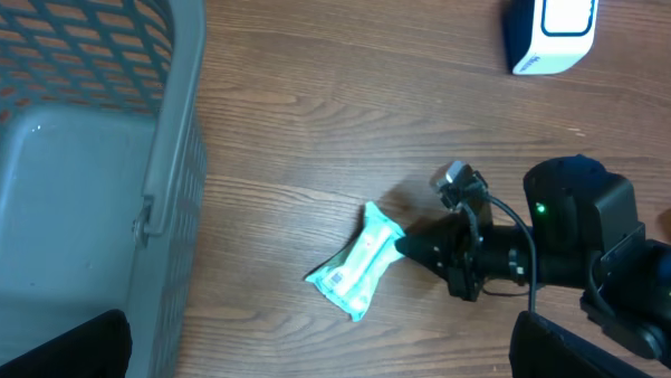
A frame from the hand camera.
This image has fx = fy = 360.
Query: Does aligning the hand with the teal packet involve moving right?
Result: yes
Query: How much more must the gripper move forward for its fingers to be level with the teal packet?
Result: 28.7 centimetres
